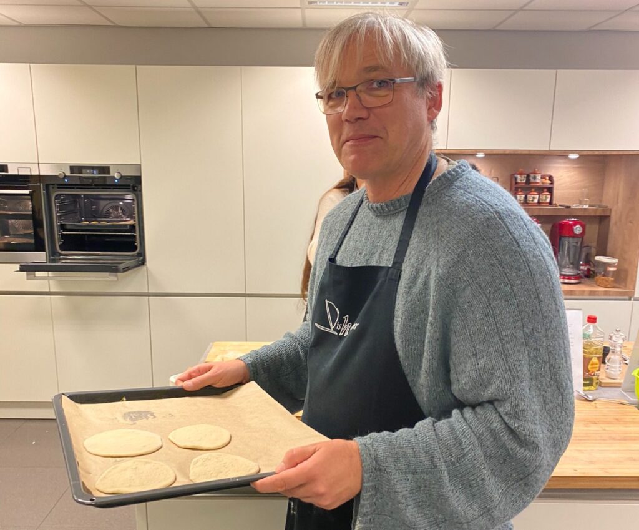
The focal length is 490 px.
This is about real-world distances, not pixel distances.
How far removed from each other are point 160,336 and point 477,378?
8.68 ft

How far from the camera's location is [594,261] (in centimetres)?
331

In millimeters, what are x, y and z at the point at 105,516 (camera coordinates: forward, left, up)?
(2189, 953, -1118)

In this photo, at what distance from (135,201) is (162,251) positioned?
328mm

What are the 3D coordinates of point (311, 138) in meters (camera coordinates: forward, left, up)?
(2.80, 0.05, 0.72)

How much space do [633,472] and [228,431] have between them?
0.94 meters

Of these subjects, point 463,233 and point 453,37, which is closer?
point 463,233

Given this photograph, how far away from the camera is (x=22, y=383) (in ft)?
10.0

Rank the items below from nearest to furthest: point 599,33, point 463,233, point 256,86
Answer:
point 463,233 < point 256,86 < point 599,33

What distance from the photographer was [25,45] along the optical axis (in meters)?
3.24

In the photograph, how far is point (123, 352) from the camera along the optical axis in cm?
303

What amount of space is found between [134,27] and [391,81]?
3038 millimetres

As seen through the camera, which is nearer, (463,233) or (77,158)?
(463,233)

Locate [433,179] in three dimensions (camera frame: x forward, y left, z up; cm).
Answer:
(80, -18, 14)

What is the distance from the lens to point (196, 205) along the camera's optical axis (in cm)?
286

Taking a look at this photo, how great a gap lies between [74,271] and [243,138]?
120 cm

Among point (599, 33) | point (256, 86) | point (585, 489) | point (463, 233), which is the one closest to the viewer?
point (463, 233)

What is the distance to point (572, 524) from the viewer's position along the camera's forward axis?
1208 mm

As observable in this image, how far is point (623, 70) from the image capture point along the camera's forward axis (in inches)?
110

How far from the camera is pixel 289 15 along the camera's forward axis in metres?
2.92

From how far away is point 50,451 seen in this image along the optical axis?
2721 mm

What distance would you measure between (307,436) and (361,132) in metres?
0.52
